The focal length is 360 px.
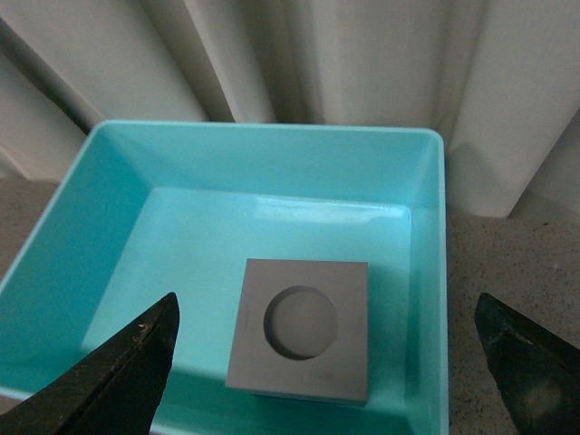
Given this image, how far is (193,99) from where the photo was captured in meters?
0.318

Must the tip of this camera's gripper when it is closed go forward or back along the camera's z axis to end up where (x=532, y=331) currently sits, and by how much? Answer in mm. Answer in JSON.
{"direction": "back", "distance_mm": 19}

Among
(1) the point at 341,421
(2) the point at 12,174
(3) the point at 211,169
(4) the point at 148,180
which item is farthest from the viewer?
(2) the point at 12,174

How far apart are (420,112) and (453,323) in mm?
180

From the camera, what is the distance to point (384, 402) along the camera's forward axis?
27.8 centimetres

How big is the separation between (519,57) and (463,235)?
17.0 centimetres

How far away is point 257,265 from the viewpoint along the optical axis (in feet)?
0.885

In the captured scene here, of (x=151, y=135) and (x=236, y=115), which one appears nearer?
(x=236, y=115)

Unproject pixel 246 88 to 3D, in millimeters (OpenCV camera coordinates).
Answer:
(-36, -107, 288)

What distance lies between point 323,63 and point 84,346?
1.088ft

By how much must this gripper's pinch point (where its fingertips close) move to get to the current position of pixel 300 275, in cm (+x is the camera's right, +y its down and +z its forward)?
(-0.1, 1.6, 15.9)

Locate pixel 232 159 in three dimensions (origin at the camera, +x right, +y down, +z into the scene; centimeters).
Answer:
(-5.7, -6.1, 35.5)

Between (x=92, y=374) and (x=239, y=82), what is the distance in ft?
0.837

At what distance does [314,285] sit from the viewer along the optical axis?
25.4 cm

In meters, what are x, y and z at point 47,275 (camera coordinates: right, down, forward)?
(-0.206, 0.046, 0.302)

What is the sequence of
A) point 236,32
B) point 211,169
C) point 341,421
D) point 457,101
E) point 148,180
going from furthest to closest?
point 148,180
point 211,169
point 457,101
point 341,421
point 236,32

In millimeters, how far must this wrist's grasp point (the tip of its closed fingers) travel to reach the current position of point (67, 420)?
62

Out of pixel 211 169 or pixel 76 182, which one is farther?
pixel 211 169

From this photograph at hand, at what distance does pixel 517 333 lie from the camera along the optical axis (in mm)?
83

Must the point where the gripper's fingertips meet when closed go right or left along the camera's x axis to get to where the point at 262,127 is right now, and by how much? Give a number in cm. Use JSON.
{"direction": "left", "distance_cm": 3.2}

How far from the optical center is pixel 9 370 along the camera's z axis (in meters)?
0.267

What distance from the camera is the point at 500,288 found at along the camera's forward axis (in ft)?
1.020

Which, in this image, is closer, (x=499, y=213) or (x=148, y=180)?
(x=499, y=213)

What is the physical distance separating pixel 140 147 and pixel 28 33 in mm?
129

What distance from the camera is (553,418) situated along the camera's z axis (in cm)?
7.5

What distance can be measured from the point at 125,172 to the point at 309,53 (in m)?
0.233

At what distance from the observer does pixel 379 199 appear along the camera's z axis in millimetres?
362
